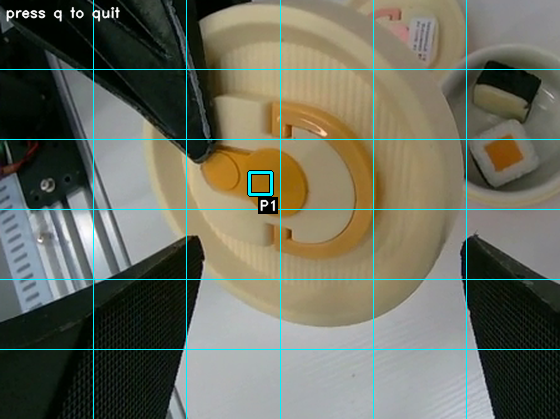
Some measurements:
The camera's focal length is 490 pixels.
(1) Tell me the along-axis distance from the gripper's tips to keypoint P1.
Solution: 2.4cm.
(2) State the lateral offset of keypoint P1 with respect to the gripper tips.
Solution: Probably 2.3cm left.
